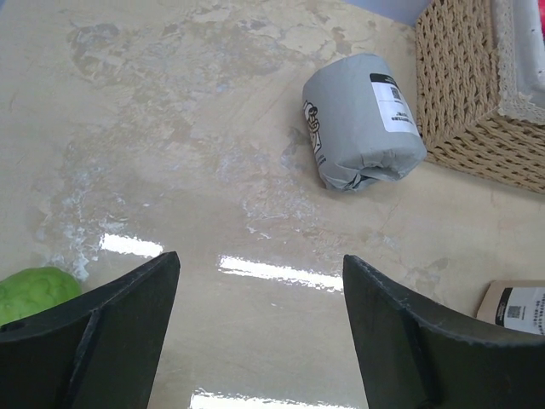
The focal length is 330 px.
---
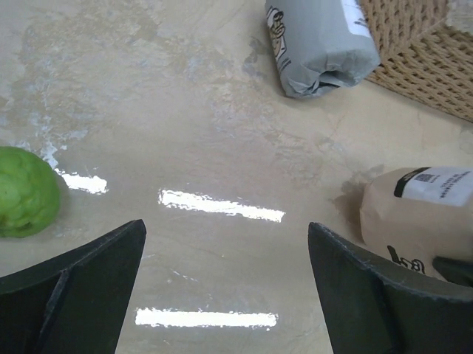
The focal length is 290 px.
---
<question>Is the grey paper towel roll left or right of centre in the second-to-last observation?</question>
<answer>right</answer>
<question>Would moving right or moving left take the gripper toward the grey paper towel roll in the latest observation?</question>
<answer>right</answer>
